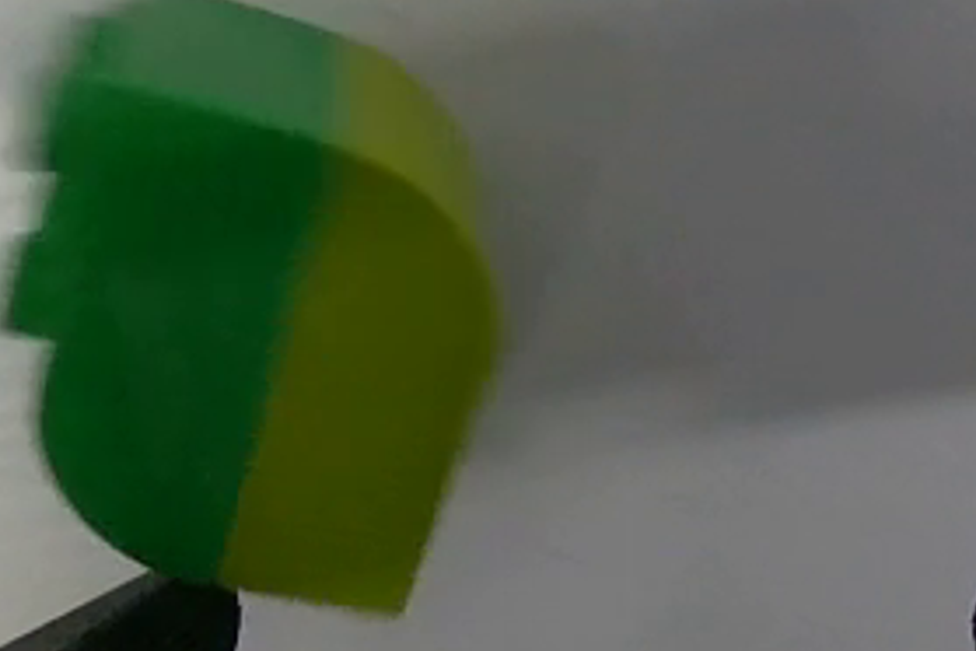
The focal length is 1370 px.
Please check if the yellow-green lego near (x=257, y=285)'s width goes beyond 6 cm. no
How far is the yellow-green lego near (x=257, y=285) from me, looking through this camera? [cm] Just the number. 11.5
